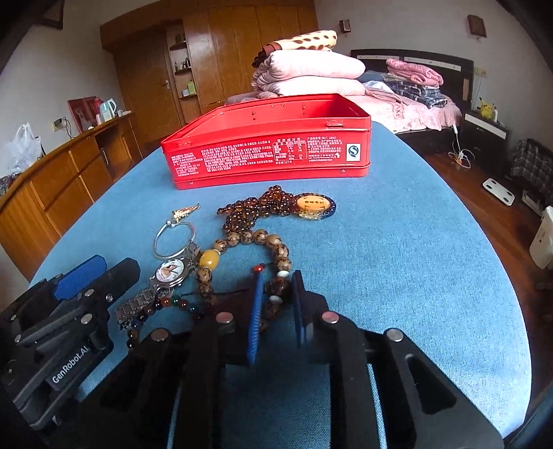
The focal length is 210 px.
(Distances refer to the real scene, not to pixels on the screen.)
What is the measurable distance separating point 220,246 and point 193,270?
0.028m

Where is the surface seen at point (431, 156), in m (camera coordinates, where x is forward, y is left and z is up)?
(1.405, -1.331, 0.605)

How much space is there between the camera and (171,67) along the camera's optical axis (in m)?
2.499

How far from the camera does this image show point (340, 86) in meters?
1.069

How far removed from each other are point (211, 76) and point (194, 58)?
0.426 m

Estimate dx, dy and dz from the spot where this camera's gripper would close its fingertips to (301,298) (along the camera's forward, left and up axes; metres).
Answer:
(-0.038, -0.010, 0.004)

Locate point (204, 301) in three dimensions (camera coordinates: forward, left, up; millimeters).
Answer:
(124, 46, -47)

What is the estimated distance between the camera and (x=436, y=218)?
154 millimetres

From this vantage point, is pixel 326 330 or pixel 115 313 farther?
pixel 115 313

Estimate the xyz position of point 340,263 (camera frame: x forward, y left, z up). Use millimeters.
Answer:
(137, -43, -24)

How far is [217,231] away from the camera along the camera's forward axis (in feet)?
0.593

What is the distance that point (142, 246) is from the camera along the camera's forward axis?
18.1cm

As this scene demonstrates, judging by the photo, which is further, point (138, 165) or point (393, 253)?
point (138, 165)

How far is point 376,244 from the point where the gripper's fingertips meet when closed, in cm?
7.7

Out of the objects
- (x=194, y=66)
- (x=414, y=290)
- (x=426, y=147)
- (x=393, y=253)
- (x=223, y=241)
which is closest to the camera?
(x=414, y=290)

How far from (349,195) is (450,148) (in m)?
2.118

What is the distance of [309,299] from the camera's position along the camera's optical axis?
0.089 meters

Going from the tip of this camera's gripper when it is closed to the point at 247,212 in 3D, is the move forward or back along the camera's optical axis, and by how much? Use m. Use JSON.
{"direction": "forward", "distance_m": 0.050}

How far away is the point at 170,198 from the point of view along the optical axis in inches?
9.65

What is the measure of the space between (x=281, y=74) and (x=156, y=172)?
97.9 centimetres

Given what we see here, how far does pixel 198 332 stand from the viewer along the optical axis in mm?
66

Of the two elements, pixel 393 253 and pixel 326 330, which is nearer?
pixel 326 330

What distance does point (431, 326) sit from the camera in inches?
3.49

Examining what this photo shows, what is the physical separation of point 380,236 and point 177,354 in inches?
5.93

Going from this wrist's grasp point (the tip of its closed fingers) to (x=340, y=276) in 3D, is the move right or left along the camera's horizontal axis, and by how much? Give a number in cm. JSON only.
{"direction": "right", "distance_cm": 4.0}

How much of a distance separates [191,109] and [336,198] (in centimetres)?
367.9

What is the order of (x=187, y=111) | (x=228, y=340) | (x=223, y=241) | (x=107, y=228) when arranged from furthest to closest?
1. (x=187, y=111)
2. (x=107, y=228)
3. (x=223, y=241)
4. (x=228, y=340)
